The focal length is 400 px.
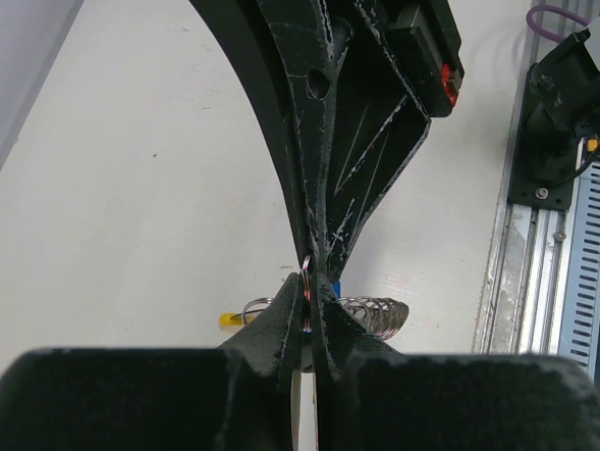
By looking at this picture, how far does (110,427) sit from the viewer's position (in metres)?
0.031

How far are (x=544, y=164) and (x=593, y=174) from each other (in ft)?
0.219

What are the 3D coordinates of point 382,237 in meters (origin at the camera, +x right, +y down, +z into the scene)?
(0.102, 0.015, 0.491)

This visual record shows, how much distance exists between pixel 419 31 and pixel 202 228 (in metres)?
0.440

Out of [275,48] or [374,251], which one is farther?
[374,251]

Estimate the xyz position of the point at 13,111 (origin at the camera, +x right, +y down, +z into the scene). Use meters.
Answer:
(-0.447, -0.177, 0.632)

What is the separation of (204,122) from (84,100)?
0.207 meters

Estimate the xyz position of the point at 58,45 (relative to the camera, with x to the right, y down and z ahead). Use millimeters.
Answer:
(-397, -296, 665)

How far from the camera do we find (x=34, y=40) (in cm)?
64.4

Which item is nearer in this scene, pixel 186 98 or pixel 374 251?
pixel 374 251

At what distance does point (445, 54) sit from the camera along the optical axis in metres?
0.147

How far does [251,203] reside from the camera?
0.531 m

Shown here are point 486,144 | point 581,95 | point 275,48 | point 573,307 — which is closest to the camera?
point 275,48

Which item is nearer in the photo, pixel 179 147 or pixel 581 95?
pixel 581 95

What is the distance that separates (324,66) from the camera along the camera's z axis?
120mm

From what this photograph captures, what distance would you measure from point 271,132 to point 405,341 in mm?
372

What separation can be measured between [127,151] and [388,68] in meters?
0.528

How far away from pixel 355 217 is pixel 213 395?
139 mm

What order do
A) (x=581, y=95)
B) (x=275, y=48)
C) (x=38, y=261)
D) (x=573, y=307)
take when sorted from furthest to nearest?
(x=38, y=261), (x=573, y=307), (x=581, y=95), (x=275, y=48)

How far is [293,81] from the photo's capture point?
0.128 m

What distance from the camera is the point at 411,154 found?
16.6cm

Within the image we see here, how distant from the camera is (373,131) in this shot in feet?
0.504

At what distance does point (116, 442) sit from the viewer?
30mm
